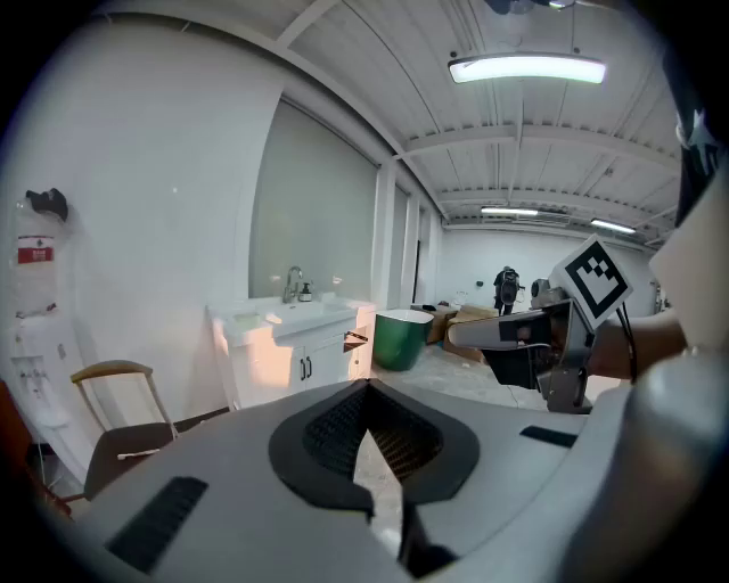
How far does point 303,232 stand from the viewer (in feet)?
4.68

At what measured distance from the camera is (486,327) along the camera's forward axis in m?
0.15

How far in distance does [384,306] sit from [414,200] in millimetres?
2252

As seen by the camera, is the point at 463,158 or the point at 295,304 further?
the point at 463,158

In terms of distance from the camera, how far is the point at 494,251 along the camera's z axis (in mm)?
4119

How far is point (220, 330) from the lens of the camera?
58.8 cm

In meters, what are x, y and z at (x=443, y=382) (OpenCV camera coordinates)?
(0.790, 0.927, 1.532)

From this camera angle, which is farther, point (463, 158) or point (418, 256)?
point (418, 256)

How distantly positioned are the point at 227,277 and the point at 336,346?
0.78 metres

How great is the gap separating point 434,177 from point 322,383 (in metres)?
3.88

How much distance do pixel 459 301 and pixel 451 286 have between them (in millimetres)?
513

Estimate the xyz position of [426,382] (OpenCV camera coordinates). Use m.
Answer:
(0.606, 0.910, 1.537)

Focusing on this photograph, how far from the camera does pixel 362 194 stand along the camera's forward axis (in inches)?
81.88

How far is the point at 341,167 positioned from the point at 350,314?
1.70m

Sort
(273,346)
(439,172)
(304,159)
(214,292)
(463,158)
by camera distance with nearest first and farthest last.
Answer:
(273,346) < (214,292) < (304,159) < (463,158) < (439,172)

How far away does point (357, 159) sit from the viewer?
1924 mm

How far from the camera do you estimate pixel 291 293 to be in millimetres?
1168

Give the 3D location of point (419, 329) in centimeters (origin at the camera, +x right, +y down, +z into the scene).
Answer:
(51.1, 36.9, 155.8)

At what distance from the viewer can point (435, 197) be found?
3.51 meters

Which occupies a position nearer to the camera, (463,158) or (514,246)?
(463,158)

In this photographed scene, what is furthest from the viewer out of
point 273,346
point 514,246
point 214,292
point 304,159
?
point 514,246

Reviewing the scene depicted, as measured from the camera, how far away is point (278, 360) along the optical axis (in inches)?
26.66

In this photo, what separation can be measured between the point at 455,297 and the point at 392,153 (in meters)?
3.97
